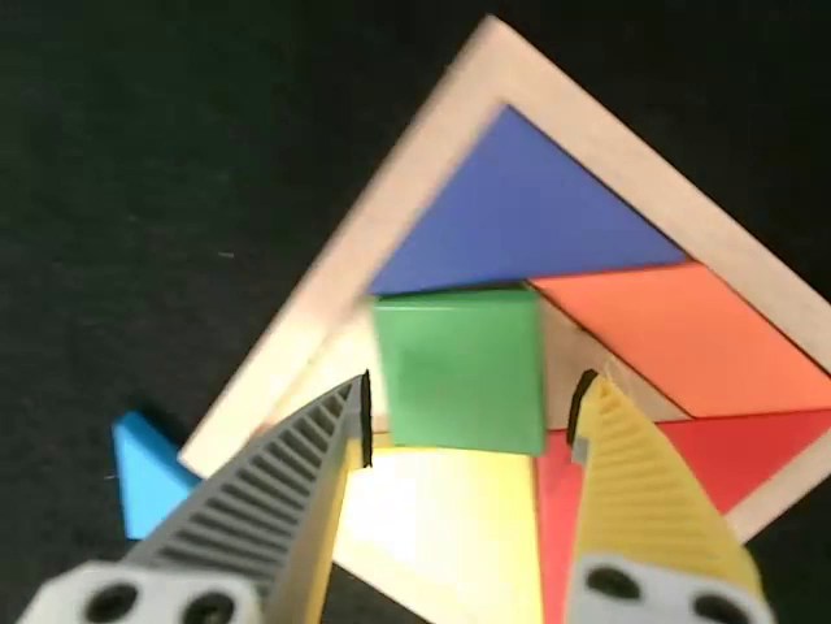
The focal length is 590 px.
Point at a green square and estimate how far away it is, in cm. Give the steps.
Location: (460, 351)
Opposite edges: (384, 377), (541, 371)
Size in pixels = √((541 − 384)² + (377 − 371)²) = 157 px
Real size ≈ 3.3 cm
Depth = focal length × real size / size in pixels = 590 × 3.3 / 157 = 12.4 cm
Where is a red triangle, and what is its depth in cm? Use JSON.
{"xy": [734, 454], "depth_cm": 13.5}
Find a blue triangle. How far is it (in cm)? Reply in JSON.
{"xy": [153, 481], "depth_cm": 14.5}
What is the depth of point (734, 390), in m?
0.129
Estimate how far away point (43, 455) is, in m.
0.154
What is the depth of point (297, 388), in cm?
14.1
